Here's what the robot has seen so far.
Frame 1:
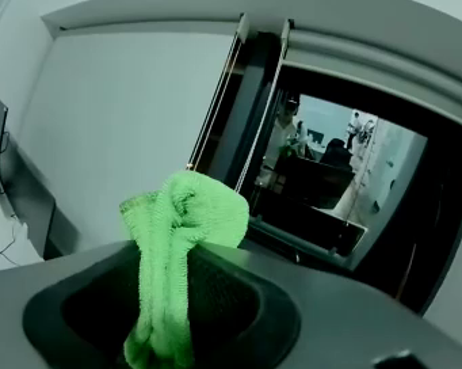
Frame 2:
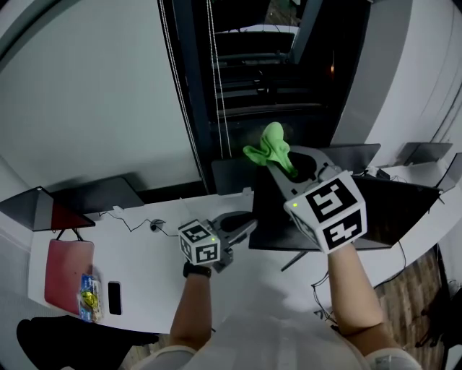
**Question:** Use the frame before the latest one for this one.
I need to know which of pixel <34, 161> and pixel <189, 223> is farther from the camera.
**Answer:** Pixel <34, 161>

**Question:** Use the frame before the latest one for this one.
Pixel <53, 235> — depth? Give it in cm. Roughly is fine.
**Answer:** ~75 centimetres

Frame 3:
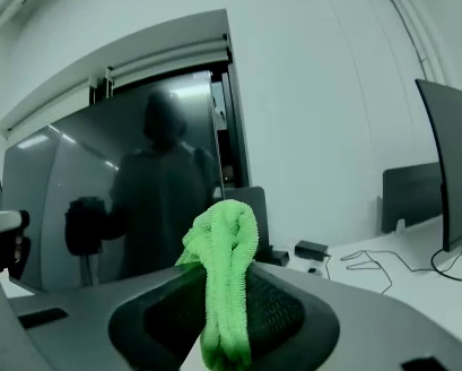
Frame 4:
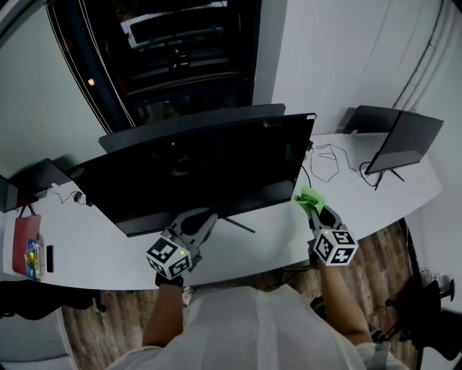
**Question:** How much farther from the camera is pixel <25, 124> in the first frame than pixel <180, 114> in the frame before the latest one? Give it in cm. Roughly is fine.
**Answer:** 62 centimetres

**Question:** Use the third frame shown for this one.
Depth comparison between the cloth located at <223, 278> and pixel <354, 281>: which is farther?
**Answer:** Pixel <354, 281>

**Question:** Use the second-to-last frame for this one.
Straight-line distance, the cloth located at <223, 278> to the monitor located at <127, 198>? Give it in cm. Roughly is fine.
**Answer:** ~20 centimetres

